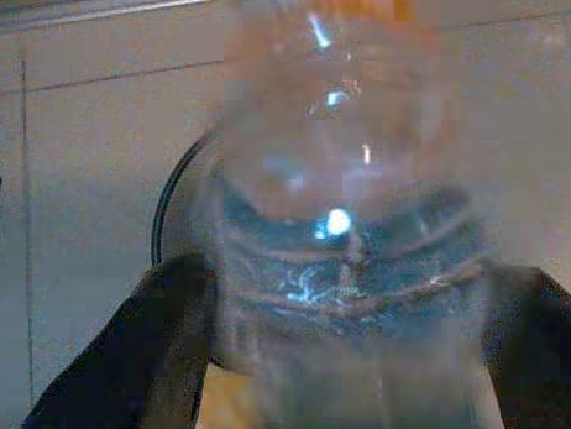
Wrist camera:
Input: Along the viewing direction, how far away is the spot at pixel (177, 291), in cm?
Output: About 8.0 centimeters.
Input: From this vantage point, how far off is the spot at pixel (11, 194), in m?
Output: About 0.698 meters.
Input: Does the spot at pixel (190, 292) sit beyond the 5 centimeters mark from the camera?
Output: Yes.
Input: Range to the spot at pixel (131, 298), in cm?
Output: About 8.0 centimeters.
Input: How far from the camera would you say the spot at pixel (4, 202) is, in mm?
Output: About 699 millimeters.
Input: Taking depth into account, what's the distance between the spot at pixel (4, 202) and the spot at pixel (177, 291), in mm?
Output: About 718 millimeters.
